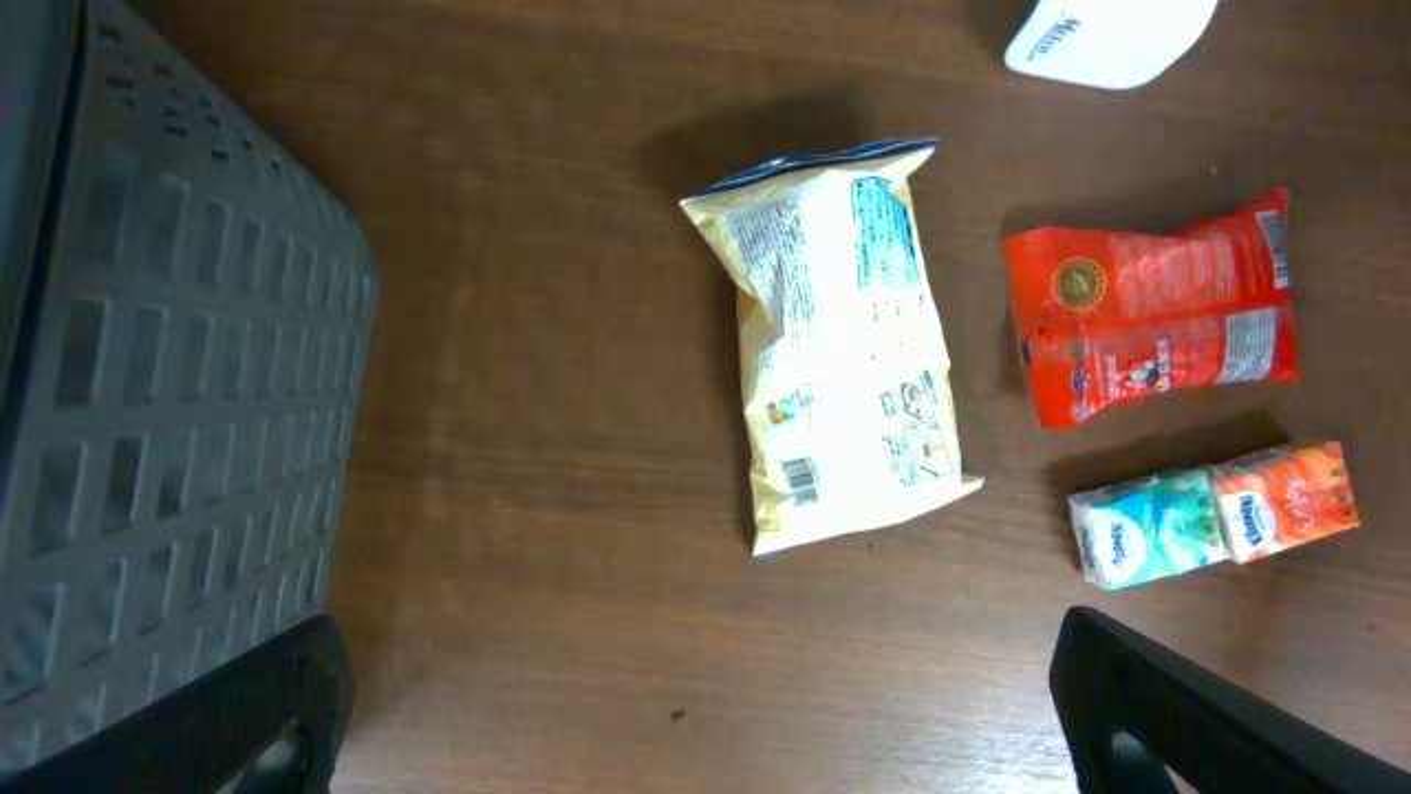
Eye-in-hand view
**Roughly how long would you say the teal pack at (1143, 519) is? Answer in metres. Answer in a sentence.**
The overall length of the teal pack at (1143, 519) works out to 0.079 metres.

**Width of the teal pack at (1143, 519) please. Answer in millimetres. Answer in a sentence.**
Measured across, the teal pack at (1143, 519) comes to 54 millimetres.

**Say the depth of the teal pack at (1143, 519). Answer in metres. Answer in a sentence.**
The teal pack at (1143, 519) lies at roughly 0.397 metres from the camera.

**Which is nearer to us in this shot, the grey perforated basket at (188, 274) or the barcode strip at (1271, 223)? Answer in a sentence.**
The nearer to the camera, of the grey perforated basket at (188, 274) and the barcode strip at (1271, 223), is the grey perforated basket.

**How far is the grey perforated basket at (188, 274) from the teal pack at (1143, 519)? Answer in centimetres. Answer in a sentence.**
A straight line from the grey perforated basket at (188, 274) to the teal pack at (1143, 519) would be 45.1 centimetres long.

